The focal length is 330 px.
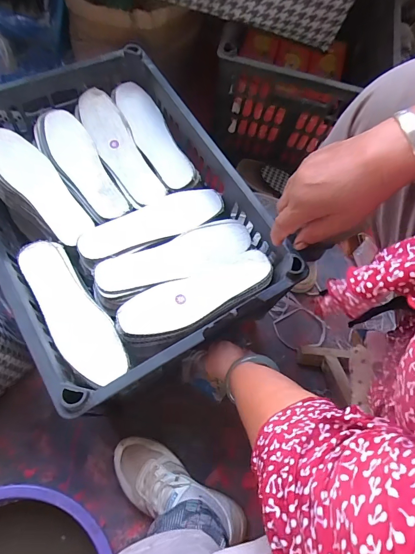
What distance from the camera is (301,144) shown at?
760mm

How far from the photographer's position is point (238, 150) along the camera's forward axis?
0.814 m

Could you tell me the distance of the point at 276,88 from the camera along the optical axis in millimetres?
620

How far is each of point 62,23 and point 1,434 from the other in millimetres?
775

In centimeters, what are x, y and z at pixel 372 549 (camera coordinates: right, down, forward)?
(6.7, 11.0, 13.5)

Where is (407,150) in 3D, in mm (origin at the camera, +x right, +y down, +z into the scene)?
(151, -96, 253)

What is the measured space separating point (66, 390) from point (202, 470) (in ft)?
1.172

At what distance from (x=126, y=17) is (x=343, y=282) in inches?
25.41

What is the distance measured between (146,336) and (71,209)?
0.812ft

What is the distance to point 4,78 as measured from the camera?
2.270 ft

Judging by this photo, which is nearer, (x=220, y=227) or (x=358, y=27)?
(x=220, y=227)

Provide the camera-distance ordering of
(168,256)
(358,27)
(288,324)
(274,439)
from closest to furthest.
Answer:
(274,439) < (168,256) < (288,324) < (358,27)

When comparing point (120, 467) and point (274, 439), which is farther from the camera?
point (120, 467)

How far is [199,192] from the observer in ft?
1.774

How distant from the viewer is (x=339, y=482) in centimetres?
17.6

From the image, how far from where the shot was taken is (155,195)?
53.6cm

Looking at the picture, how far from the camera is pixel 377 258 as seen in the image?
0.917 feet

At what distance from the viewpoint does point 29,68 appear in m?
0.703

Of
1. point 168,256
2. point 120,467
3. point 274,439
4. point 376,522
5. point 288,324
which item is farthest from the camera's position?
point 288,324

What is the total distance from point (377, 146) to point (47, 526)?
64.4 centimetres

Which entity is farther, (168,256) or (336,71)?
(336,71)

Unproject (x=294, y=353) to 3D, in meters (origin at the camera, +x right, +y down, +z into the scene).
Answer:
(0.177, 0.154, 0.675)

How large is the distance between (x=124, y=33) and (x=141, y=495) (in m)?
0.837
